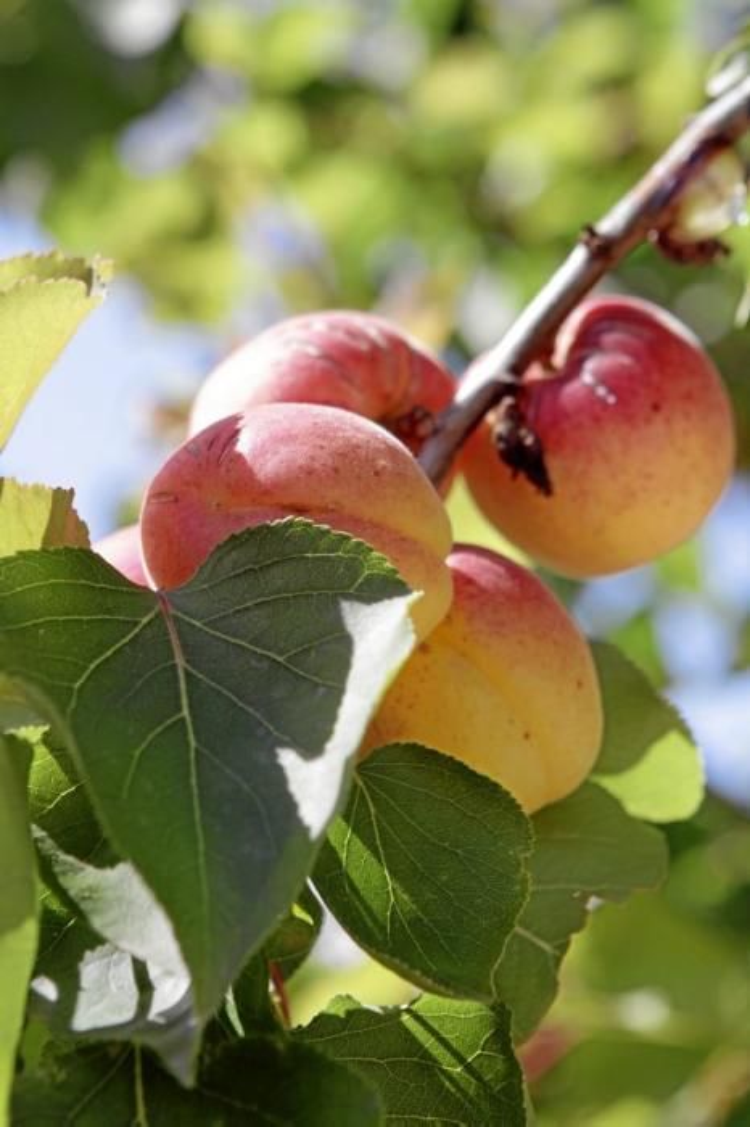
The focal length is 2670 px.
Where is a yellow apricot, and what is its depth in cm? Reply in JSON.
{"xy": [298, 487], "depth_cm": 44.1}
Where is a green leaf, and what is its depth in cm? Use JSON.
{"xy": [216, 1092], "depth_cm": 39.7}
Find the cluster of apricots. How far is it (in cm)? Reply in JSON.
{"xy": [377, 490], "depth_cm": 44.1}
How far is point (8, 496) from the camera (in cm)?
44.5
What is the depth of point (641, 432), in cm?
52.4
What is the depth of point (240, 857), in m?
0.364
